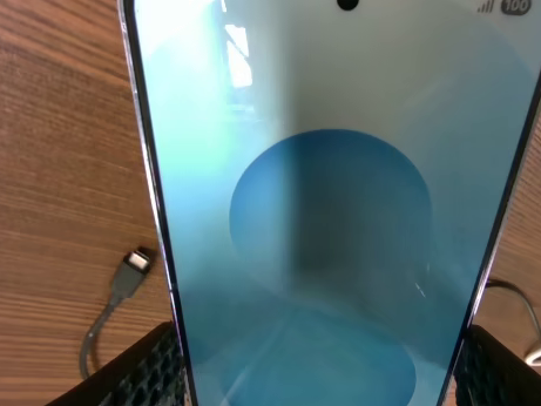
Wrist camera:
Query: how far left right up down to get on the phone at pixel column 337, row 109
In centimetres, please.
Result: 0 cm to the right, 6 cm up
